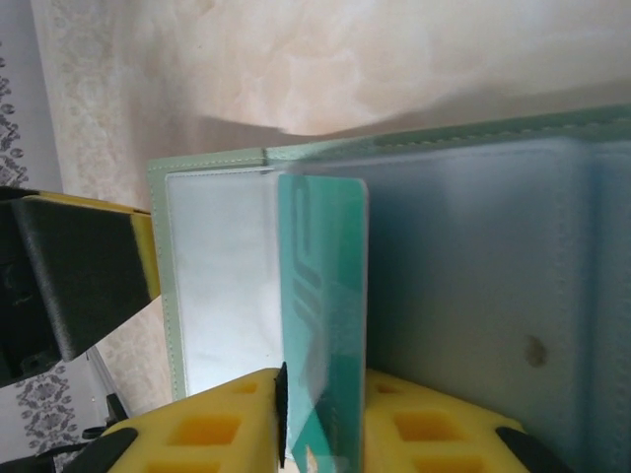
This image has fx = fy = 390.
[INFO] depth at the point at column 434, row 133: 78 millimetres.
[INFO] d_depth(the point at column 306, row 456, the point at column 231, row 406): 20 millimetres.
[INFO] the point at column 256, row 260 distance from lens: 122 millimetres.
